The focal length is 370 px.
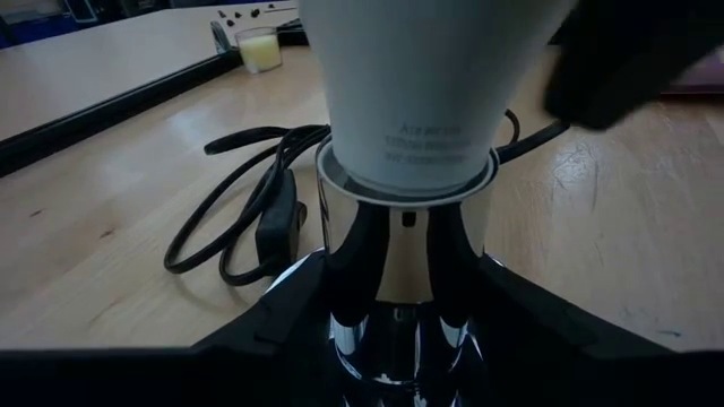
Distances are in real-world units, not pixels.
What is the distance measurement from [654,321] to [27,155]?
415 mm

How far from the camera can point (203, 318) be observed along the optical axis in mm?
150

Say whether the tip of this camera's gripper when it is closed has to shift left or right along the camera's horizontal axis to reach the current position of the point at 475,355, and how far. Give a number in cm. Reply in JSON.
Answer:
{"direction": "right", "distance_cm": 2.0}

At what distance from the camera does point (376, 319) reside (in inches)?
3.59

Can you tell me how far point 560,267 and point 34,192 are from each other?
331 mm

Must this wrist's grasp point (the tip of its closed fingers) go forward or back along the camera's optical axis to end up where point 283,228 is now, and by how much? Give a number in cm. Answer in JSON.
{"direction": "forward", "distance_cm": 4.1}

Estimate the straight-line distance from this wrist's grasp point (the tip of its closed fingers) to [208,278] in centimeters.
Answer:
10.3

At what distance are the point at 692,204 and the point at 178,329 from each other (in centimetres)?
23.9

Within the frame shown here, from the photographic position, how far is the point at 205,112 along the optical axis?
1.140 ft

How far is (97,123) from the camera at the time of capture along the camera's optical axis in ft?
1.09

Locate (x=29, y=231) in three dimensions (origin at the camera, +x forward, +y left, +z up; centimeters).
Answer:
(21.5, 19.9, -1.4)

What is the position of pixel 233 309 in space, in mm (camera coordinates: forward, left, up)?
(153, 55, -43)

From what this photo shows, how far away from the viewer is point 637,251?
0.15 metres

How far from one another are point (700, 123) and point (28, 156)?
487 mm

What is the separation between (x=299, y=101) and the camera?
0.34 m

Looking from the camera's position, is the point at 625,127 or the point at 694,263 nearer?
the point at 694,263

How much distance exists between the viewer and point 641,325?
0.420ft

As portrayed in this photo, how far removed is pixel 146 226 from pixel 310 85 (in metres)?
0.23

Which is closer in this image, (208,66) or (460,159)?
(460,159)

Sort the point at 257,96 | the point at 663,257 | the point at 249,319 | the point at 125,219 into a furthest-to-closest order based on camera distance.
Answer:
the point at 257,96 → the point at 125,219 → the point at 663,257 → the point at 249,319

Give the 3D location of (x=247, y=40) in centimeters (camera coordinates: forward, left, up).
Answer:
(43.0, 13.9, 19.8)

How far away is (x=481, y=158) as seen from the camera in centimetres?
7.4

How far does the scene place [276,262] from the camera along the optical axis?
0.15 m

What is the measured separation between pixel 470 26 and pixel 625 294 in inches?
5.35

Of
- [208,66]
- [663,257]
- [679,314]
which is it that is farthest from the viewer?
[208,66]

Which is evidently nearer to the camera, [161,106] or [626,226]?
[626,226]

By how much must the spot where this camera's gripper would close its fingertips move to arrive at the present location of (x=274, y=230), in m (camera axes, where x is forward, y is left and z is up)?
(0.041, 0.047, 0.010)
